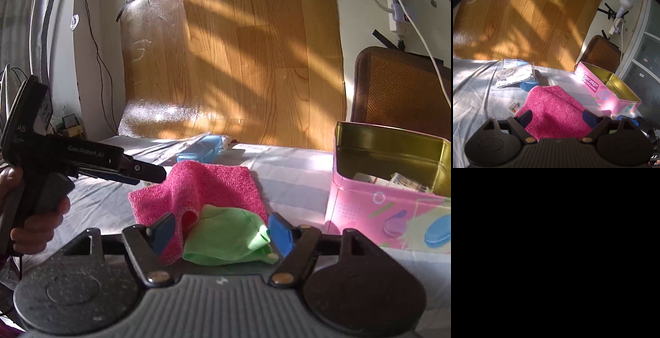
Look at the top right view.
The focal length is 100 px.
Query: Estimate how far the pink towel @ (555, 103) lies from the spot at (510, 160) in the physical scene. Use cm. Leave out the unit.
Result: 16.0
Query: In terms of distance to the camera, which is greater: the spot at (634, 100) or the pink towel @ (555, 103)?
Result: spot at (634, 100)
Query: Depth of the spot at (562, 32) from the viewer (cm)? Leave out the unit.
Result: 42.9
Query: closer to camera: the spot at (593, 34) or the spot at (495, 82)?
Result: spot at (495, 82)
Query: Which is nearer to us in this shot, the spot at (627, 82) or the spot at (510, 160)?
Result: spot at (510, 160)
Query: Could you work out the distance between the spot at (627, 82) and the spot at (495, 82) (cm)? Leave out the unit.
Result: 82.7
